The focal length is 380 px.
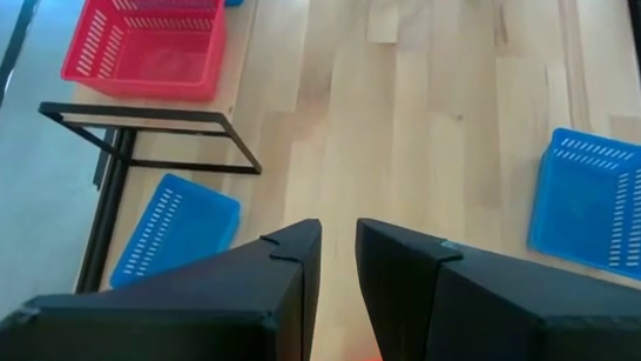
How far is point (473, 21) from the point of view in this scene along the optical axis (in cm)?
58.9

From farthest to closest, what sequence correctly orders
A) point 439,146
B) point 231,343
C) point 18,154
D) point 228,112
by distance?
1. point 18,154
2. point 439,146
3. point 228,112
4. point 231,343

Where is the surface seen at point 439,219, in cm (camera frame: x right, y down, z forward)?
(15.5, 5.1, 50.5)

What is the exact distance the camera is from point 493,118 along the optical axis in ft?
1.77

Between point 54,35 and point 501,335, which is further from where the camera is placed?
point 54,35

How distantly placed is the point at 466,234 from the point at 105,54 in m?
0.48

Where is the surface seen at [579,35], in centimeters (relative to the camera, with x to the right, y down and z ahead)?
(38.3, -21.4, 57.1)

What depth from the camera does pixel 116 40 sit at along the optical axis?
0.41 meters

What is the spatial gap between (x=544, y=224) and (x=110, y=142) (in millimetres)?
610

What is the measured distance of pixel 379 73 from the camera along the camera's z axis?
0.57 meters

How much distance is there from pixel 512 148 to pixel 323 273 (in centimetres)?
30.6

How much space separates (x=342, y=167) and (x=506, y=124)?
0.24 meters

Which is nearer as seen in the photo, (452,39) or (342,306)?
(342,306)

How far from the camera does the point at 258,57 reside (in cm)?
59.7

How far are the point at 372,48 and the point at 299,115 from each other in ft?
0.51

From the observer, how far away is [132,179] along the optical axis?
54.6 centimetres

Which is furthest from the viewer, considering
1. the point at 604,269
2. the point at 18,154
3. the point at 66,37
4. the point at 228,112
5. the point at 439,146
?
the point at 66,37

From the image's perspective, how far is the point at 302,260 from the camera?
7.3 centimetres

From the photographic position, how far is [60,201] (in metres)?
1.43

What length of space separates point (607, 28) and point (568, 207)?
0.29 metres

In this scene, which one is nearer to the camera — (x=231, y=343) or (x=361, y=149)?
(x=231, y=343)

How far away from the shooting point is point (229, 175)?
542 millimetres

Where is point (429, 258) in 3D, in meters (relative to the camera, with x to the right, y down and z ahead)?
(0.019, 0.014, 0.069)
